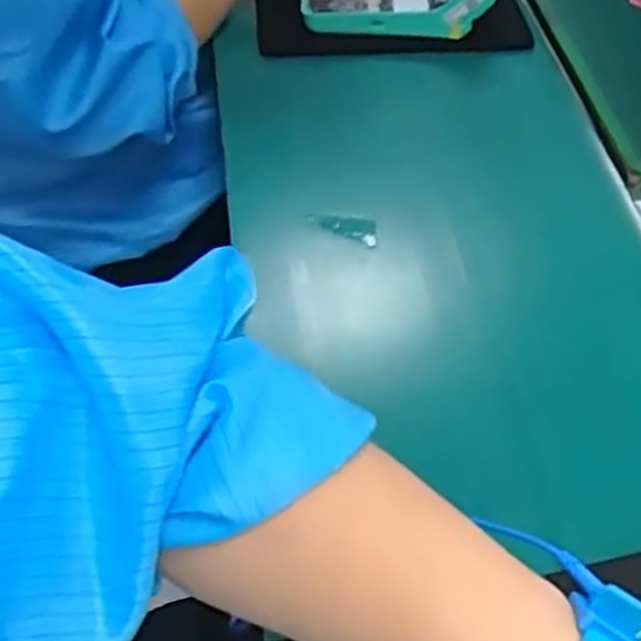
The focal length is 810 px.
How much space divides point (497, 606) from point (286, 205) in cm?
60.3

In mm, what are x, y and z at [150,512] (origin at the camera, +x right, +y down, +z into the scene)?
(-49, 57, 265)

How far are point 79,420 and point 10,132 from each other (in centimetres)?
41.9

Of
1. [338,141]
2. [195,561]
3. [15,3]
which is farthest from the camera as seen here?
[338,141]

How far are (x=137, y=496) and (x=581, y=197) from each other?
64.7cm

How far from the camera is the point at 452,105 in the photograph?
742 millimetres

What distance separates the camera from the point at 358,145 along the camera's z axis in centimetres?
78.4

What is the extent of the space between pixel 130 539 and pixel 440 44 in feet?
1.833

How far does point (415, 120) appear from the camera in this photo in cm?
75.7

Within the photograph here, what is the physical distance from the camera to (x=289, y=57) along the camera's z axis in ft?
2.338

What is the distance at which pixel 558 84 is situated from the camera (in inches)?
27.95

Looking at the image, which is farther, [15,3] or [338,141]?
[338,141]

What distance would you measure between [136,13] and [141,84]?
1.97 inches

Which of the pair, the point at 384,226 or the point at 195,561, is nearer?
the point at 195,561

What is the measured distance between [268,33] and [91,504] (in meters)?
0.521

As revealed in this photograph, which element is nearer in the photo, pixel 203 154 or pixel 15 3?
pixel 15 3

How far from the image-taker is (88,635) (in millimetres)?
273

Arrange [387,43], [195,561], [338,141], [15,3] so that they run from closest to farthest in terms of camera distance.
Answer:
[195,561]
[15,3]
[387,43]
[338,141]

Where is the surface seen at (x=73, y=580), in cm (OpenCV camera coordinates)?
(-7.3, 7.8, 27.4)

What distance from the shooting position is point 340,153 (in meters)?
0.791

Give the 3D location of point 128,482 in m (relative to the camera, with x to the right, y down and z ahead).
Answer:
(-0.055, 0.048, 0.264)

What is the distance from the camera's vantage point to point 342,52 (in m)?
0.710

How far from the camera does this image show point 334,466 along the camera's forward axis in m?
0.303
